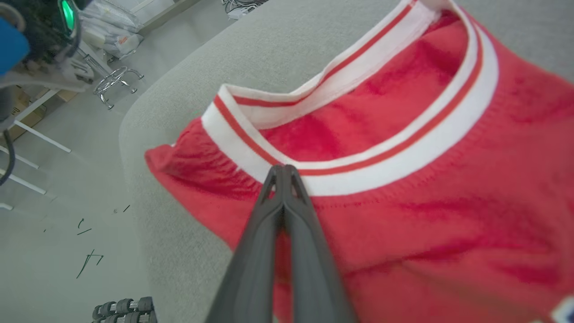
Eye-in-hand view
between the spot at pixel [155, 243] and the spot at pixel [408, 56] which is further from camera The spot at pixel [155, 243]
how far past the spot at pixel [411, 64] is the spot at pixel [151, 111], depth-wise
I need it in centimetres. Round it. 12 centimetres
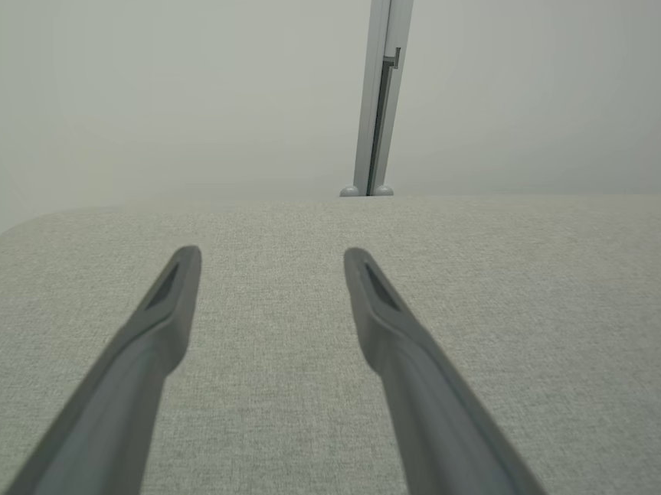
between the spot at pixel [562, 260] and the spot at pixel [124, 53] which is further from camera The spot at pixel [124, 53]
